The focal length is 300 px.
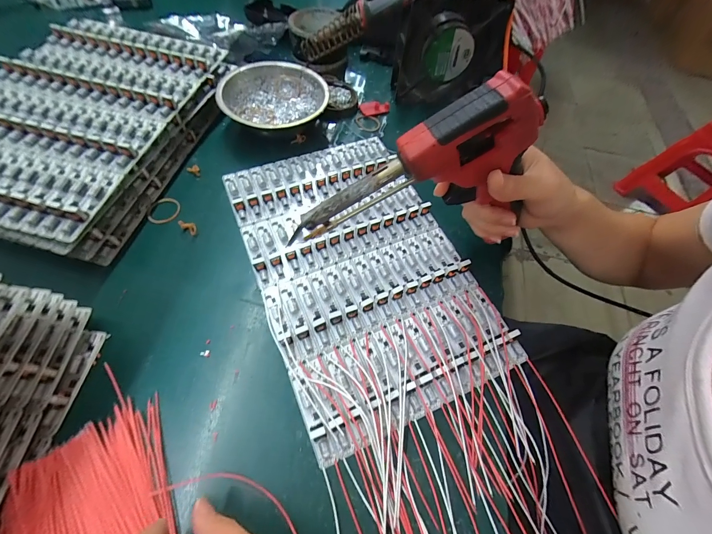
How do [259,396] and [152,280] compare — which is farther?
[152,280]

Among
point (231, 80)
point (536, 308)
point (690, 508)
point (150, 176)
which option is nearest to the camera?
point (690, 508)

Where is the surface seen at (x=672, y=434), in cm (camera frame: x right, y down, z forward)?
(20.6, 10.9, 19.8)

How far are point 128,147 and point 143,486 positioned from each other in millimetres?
280

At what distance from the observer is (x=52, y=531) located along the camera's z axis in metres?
0.19

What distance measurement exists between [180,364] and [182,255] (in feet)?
0.35

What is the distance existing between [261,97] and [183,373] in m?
0.35

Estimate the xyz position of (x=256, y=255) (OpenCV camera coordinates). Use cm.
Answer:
(-9.6, -1.1, 29.4)

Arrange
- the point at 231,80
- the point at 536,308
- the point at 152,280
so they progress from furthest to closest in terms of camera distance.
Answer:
the point at 536,308
the point at 231,80
the point at 152,280

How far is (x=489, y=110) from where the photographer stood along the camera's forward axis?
0.596 ft

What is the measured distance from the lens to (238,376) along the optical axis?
0.24 m

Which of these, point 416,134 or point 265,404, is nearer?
point 416,134

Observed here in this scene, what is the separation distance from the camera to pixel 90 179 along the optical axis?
27.3 centimetres

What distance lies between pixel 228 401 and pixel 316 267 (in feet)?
0.44

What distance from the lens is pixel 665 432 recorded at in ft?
0.67

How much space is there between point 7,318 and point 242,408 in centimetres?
15.7

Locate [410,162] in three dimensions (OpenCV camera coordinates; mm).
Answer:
(36, -69, 199)

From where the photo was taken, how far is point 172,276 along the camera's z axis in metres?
0.28

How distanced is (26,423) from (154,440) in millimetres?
83

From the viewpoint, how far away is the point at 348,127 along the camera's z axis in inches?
15.48

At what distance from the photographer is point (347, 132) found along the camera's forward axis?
0.39 meters

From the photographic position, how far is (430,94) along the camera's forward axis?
1.390 feet
